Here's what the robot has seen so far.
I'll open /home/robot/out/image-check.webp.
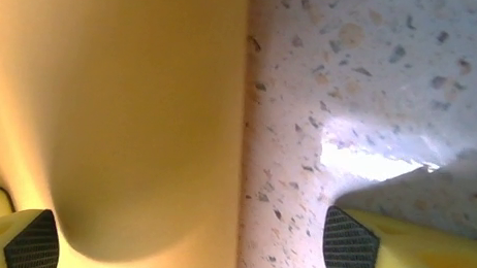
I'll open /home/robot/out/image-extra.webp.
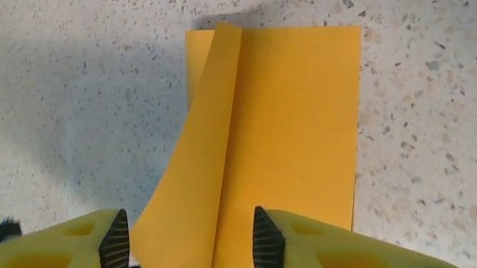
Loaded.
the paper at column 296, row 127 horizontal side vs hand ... right
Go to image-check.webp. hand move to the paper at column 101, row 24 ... 1.7 centimeters to the left, 4.8 centimeters up, 0.4 centimeters forward
